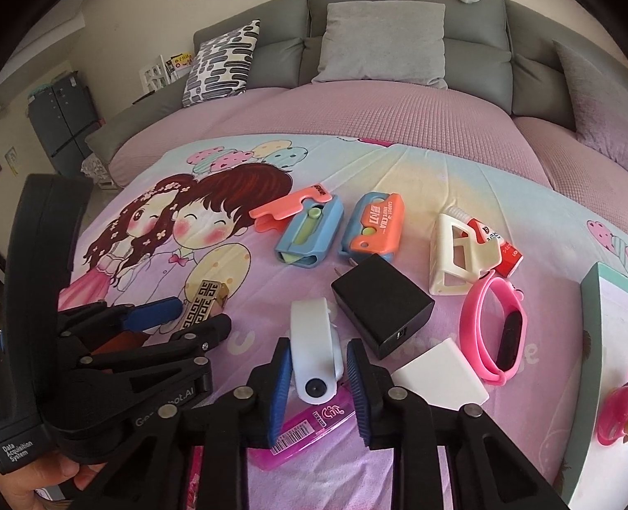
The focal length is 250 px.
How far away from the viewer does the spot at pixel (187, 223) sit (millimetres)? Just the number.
256

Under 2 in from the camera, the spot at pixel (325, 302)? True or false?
False

